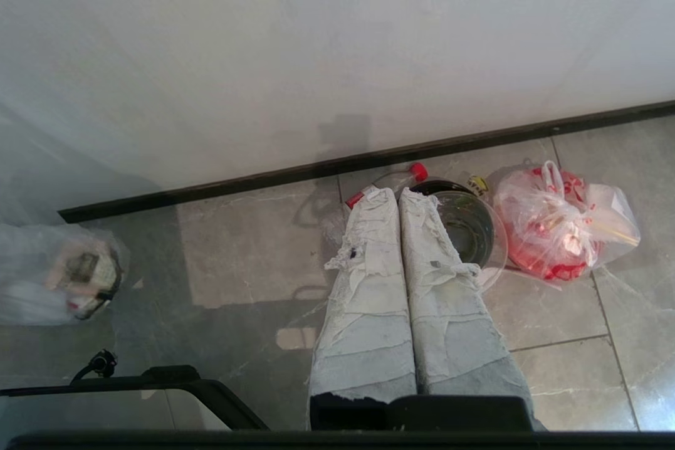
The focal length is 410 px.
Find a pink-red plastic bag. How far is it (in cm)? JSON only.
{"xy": [567, 217], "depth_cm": 60.7}
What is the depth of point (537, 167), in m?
0.745
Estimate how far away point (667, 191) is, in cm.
72.0
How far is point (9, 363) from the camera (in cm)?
71.0
